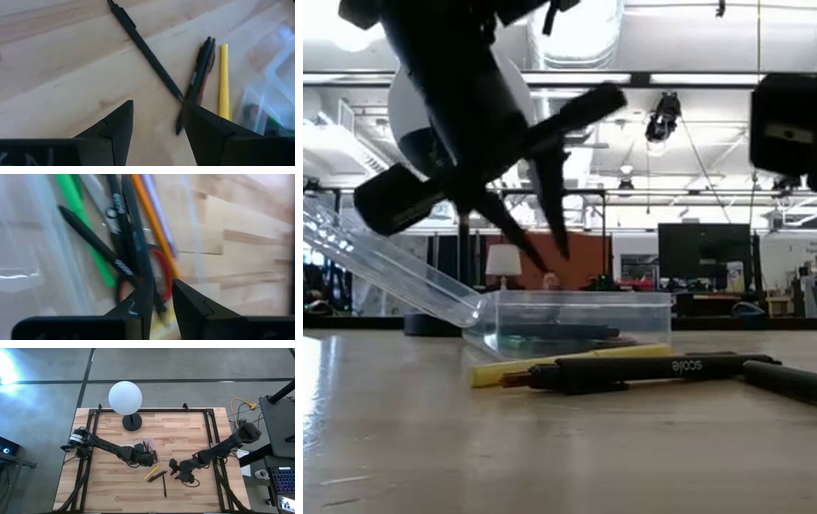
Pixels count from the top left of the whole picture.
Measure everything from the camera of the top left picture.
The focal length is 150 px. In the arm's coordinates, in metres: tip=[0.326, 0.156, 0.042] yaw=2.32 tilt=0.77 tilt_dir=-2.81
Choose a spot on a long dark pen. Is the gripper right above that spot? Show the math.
Long dark pen: at (142, 50)
Where the gripper would land: (138, 115)
Gap right in the image ≈ 0.001 m
Gap up in the image ≈ 0.073 m
Image right, in the arm's axes = (cos(yaw), sin(yaw)) = (cos(2.32), sin(2.32)) = (-0.681, 0.732)
Image up, in the arm's axes = (-sin(yaw), cos(yaw)) = (-0.732, -0.681)
Move = gap right × image right + gap up × image up = 0.001 × (-0.681, 0.732) + 0.073 × (-0.732, -0.681) = (-0.054, -0.049) m
Goal = tip + move = (0.326, 0.156) + (-0.054, -0.049) = (0.272, 0.107) m
Distance to move = √((-0.054)² + (-0.049)²) = 0.073 m
Lined up (within 0.02 m)? 0.073 ≥ 0.02, so no
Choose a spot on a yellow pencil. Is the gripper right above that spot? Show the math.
Yellow pencil: at (223, 83)
Where the gripper would land: (138, 115)
Gap right in the image ≈ 0.123 m
Gap up in the image ≈ 0.050 m
Image right, in the arm's axes = (cos(yaw), sin(yaw)) = (cos(2.32), sin(2.32)) = (-0.681, 0.732)
Image up, in the arm's axes = (-sin(yaw), cos(yaw)) = (-0.732, -0.681)
Move = gap right × image right + gap up × image up = 0.123 × (-0.681, 0.732) + 0.050 × (-0.732, -0.681) = (-0.120, 0.056) m
Goal = tip + move = (0.326, 0.156) + (-0.120, 0.056) = (0.206, 0.212) m
Distance to move = √((-0.120)² + 0.056²) = 0.132 m
Lined up (within 0.02 m)? 0.132 ≥ 0.02, so no
